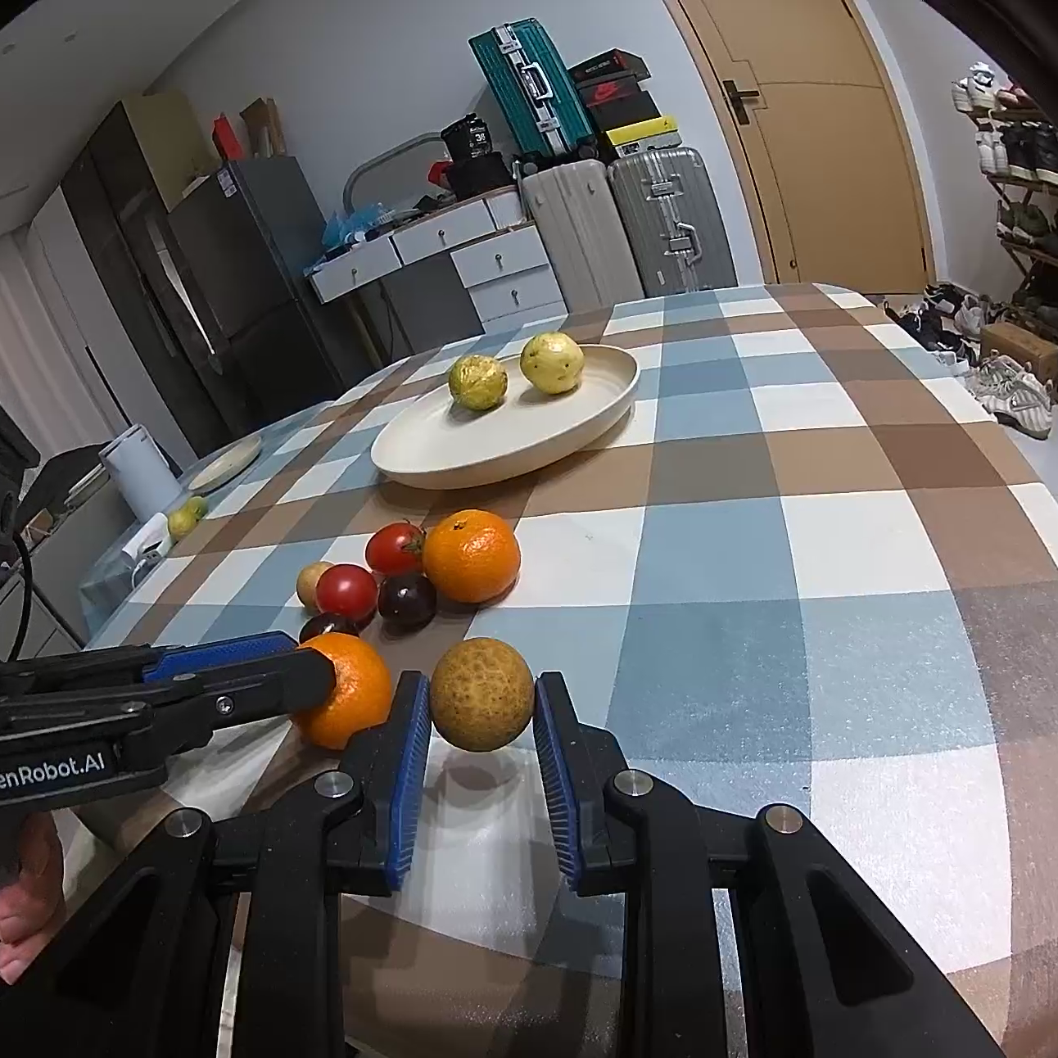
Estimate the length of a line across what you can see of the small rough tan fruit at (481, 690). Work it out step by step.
Actual size ≈ 2.6 cm
Endpoints: (481, 637), (481, 751)
Size in the image = 751 - 637 = 114 px
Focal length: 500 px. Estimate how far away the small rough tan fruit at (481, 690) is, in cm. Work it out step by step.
Depth = focal length · actual size / size in the image = 500 · 2.6 / 114 = 11.4 cm
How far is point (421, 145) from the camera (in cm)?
172.3
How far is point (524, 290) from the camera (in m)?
1.77
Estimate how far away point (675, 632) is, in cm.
16.9
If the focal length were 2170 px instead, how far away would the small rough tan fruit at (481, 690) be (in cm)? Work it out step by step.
Depth = focal length · actual size / size in the image = 2170 · 2.6 / 114 = 49.5 cm
